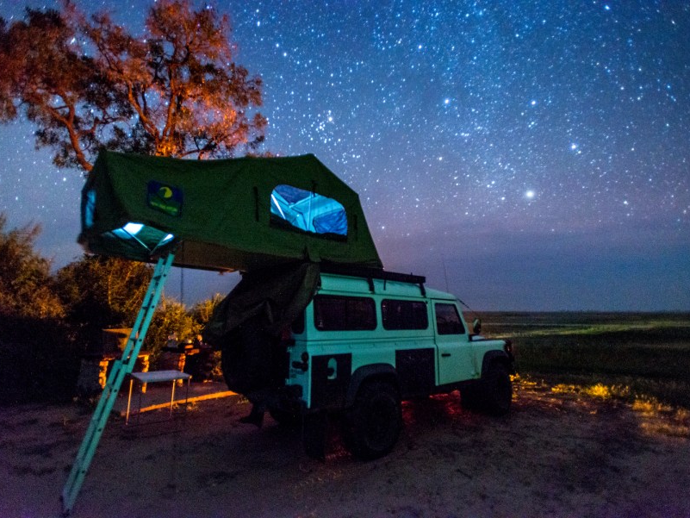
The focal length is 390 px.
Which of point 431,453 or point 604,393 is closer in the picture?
point 431,453

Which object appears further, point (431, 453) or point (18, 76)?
point (18, 76)

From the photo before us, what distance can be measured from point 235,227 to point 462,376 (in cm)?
464

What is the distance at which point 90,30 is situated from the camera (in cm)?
1178

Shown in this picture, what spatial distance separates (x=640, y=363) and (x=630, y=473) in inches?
733

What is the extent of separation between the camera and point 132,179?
158 inches

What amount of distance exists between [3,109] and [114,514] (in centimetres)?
1277

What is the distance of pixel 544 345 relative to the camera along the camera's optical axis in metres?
28.2

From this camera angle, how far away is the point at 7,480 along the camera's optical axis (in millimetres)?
4556

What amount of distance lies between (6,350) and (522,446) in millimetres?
10239

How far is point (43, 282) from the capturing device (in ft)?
34.8

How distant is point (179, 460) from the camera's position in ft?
17.2

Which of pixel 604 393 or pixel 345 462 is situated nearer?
pixel 345 462

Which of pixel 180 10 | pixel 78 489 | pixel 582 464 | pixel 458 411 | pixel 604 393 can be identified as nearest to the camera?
pixel 78 489

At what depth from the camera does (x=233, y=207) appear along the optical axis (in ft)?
15.4

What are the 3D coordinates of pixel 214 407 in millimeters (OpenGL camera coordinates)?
(-2715, -3096, -8174)

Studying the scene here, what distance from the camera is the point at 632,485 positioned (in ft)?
14.9

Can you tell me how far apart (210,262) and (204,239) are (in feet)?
4.92

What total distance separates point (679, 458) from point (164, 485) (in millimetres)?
6838

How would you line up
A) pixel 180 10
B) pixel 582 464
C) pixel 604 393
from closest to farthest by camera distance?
pixel 582 464, pixel 604 393, pixel 180 10

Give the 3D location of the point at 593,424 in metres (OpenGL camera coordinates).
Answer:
(4.53, -3.02, -7.05)

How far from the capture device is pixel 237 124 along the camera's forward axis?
14190 millimetres

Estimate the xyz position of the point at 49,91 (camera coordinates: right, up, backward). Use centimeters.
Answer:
(-866, 490, -1154)
